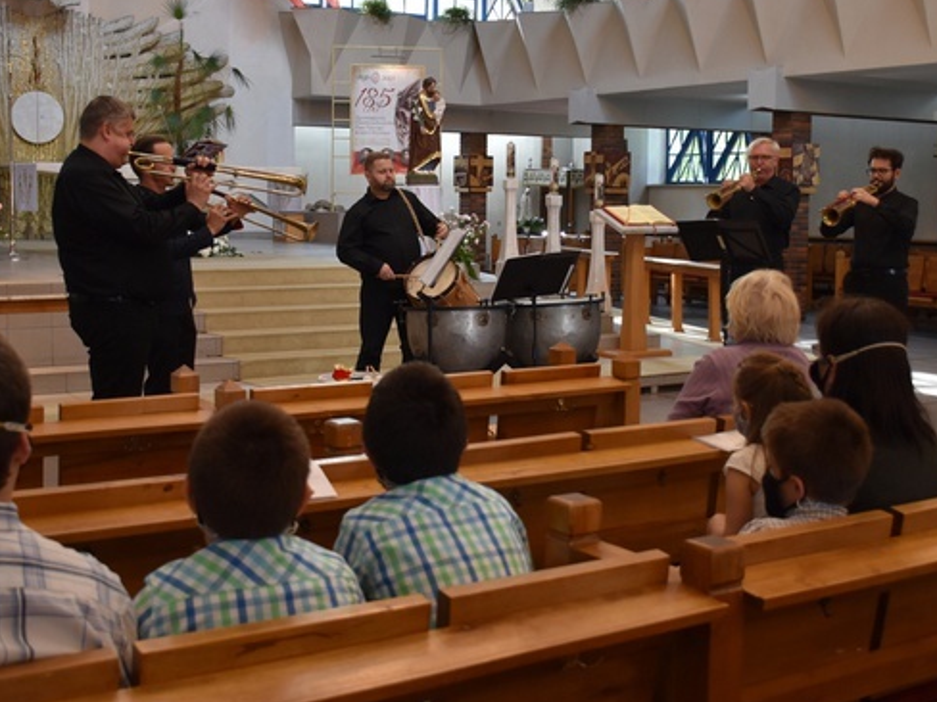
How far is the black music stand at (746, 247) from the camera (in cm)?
653.9
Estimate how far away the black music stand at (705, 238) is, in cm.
687.9
